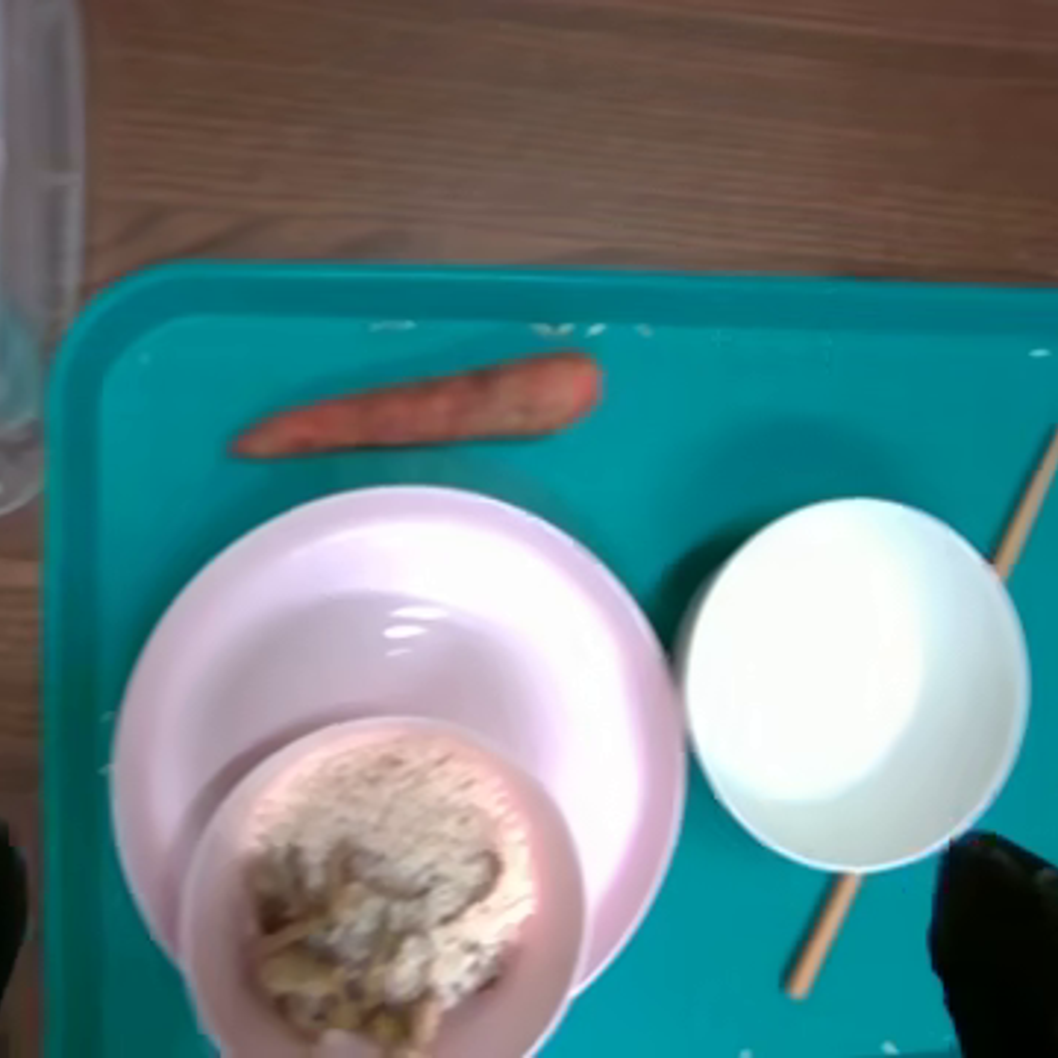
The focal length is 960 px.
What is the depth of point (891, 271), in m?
0.371
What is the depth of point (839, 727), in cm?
34.8
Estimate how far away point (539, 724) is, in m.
0.334
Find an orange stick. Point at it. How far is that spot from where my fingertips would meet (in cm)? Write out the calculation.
Where the fingertips would meet: at (472, 870), depth ~ 9.5 cm
Orange stick: at (424, 407), depth ~ 31.3 cm
Ahead = object depth - fingertip depth = 31.3 - 9.5 = 21.8 cm
Right of the fingertips ~ -1.8 cm
Down from the fingertips ~ -7.5 cm
Total distance = sqrt(ahead**2 + right**2 + down**2) = sqrt(21.8**2 + (-1.8)**2 + (-7.5)**2) = 23.1 cm
